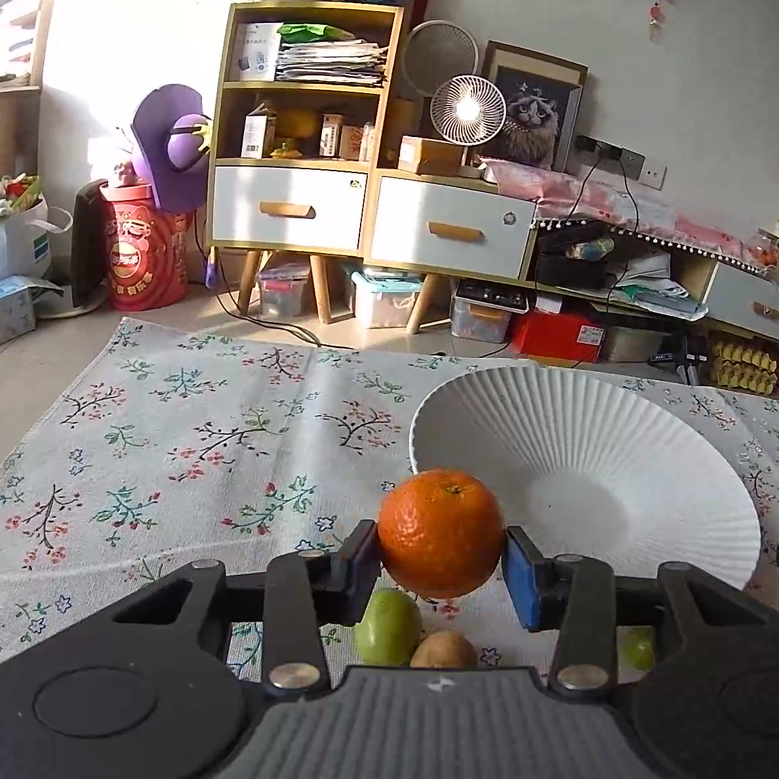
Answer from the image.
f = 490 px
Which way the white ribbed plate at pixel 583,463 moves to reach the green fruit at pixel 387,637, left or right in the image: left.
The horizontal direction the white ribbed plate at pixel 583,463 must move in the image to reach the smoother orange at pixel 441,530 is left.
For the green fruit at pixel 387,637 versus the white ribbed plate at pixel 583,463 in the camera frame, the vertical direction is down.
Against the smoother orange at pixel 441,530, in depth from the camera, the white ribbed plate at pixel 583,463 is farther.
